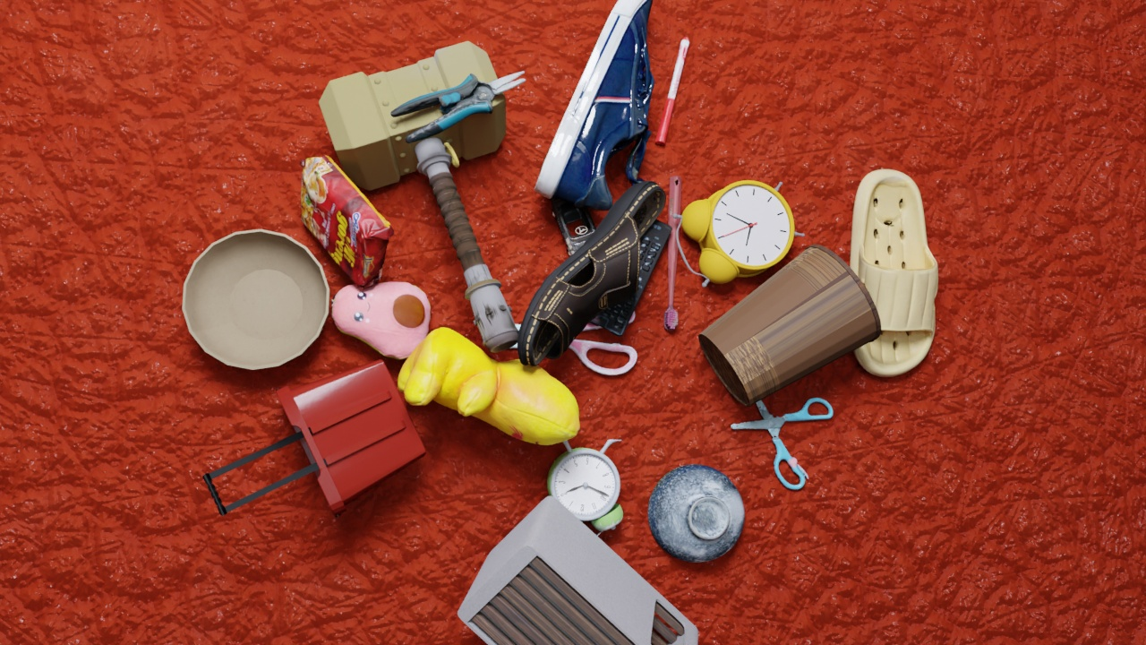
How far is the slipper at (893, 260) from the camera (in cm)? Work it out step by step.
Opposite edges: (893, 169), (893, 376)
Actual size across the line of sight ~ 25.3 cm
Apparent size = 376 - 169 = 207 px
Focal length ~ 820 px
Depth = focal length * actual size / apparent size = 820 * 25.3 / 207 = 100.2 cm
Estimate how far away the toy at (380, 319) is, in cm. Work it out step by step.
Opposite edges: (331, 315), (430, 315)
Actual size across the line of sight ~ 11.1 cm
Apparent size = 430 - 331 = 99 px
Depth = focal length * actual size / apparent size = 820 * 11.1 / 99 = 91.9 cm
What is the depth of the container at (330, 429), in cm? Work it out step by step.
Opposite edges: (211, 493), (405, 403)
Actual size across the line of sight ~ 22.4 cm
Apparent size = sqrt((405 - 211)**2 + (493 - 403)**2) = 214 px
Depth = focal length * actual size / apparent size = 820 * 22.4 / 214 = 85.8 cm
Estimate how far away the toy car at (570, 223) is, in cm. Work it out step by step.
Opposite edges: (552, 198), (573, 254)
Actual size across the line of sight ~ 7.0 cm
Apparent size = sqrt((573 - 552)**2 + (254 - 198)**2) = 60 px
Depth = focal length * actual size / apparent size = 820 * 7.0 / 60 = 95.7 cm
